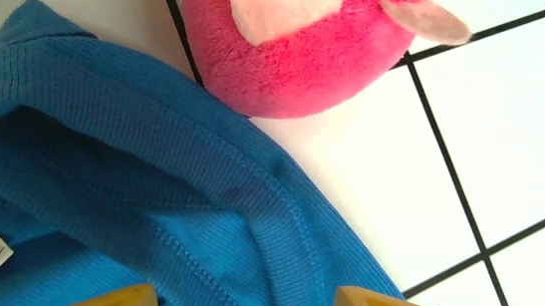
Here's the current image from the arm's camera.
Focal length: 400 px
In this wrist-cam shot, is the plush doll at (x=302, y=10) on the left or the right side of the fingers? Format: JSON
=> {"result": "right"}
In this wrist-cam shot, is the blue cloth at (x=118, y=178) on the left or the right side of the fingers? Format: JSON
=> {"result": "left"}
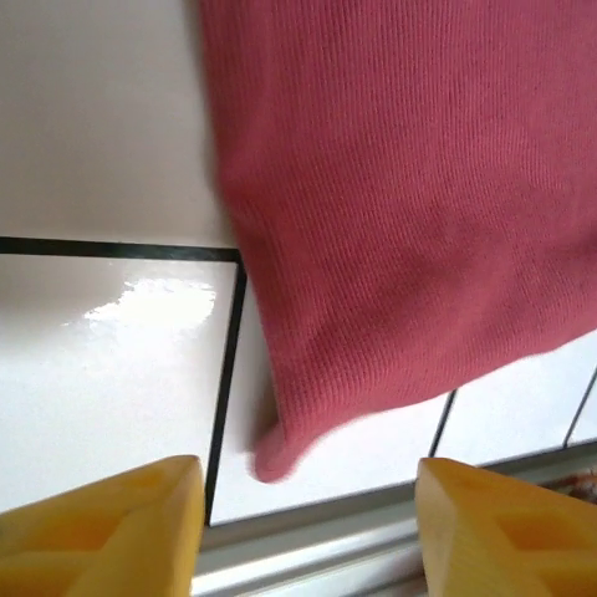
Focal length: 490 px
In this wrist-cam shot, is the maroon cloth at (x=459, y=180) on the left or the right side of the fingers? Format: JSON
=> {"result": "right"}
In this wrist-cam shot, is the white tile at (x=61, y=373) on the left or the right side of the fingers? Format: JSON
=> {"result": "left"}
